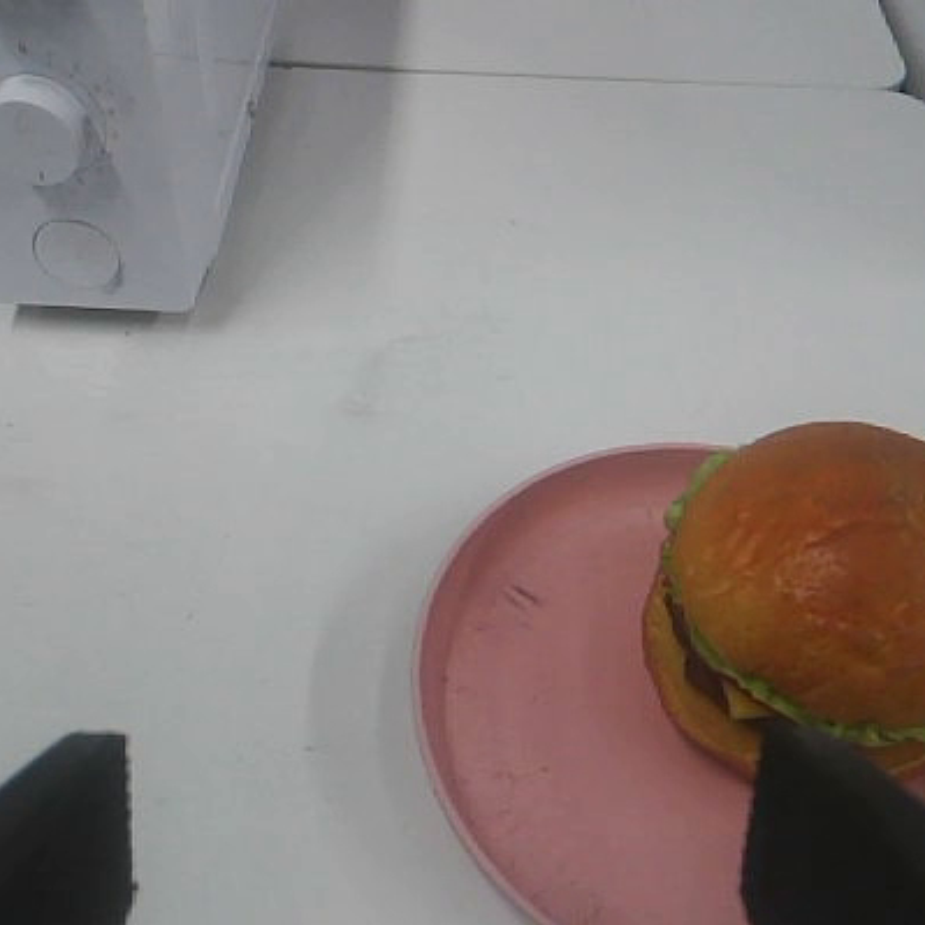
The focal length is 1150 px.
Does the burger lie on the left-hand or right-hand side of the gripper?
right
State the lateral offset of the round pink plate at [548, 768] with respect to the gripper tips. I need it in cm. Count left as positive.
-4.1
How much more forward travel do the fingers need to be level with the round pink plate? I need it in cm.
22.8
In gripper-forward terms, how far away is the burger from the tips? I need it in cm.
18.7
